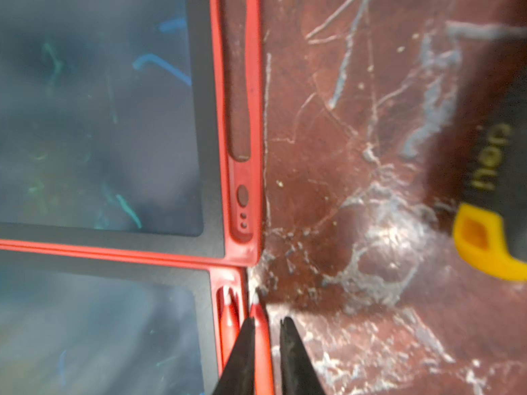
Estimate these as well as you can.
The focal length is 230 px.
the tablet at (90, 162) forward separation from the fingertips along the tool axis:
0.034 m
left or right from the gripper to the tablet at (90, 162):
left
vertical aim offset for the tablet at (90, 162), gripper frame:
0.056 m up
